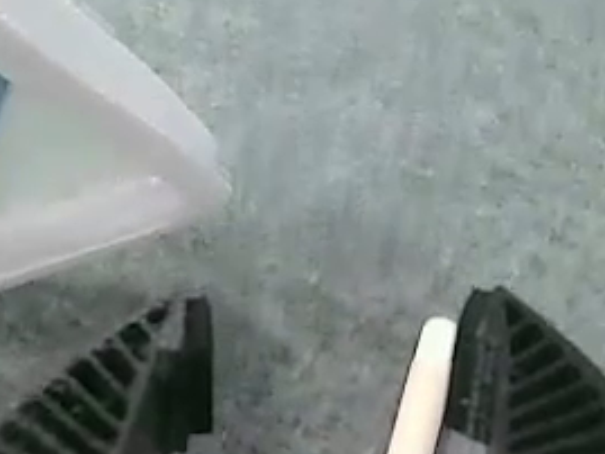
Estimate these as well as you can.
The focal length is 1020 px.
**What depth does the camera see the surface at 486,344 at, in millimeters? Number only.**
120

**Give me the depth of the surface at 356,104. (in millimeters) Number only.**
317

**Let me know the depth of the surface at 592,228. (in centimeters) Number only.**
29.6

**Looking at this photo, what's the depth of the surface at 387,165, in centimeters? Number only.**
30.7

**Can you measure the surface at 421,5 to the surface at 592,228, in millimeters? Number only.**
94

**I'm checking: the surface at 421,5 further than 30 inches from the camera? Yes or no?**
No

